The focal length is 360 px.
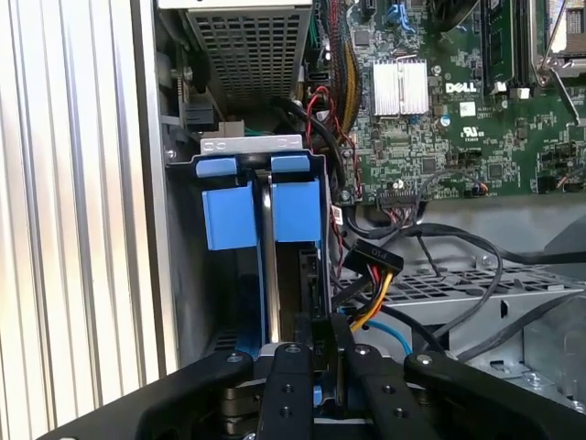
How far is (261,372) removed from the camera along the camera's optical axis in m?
0.11

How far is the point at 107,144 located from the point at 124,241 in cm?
8.5

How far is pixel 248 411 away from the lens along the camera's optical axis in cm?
10.5

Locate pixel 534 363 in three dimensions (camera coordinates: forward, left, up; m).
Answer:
(0.219, -0.147, -0.085)

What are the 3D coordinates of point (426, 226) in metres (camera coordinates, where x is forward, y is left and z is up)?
(0.299, -0.110, -0.002)

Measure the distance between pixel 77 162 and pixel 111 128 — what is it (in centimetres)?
4.1

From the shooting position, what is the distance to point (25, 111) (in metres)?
0.30

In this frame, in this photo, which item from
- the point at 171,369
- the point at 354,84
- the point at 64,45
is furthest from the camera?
the point at 64,45

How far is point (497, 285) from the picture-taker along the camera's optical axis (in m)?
0.25

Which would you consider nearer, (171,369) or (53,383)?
(171,369)

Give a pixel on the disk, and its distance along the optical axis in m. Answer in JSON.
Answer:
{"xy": [268, 266], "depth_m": 0.168}

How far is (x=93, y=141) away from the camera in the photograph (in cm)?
30.7

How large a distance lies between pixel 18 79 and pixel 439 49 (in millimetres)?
353

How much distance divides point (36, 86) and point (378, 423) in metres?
0.36

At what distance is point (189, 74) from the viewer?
17.3 centimetres

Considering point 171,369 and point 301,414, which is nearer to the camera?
point 301,414

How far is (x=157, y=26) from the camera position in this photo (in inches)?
6.03

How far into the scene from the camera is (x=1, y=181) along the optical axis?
11.96 inches
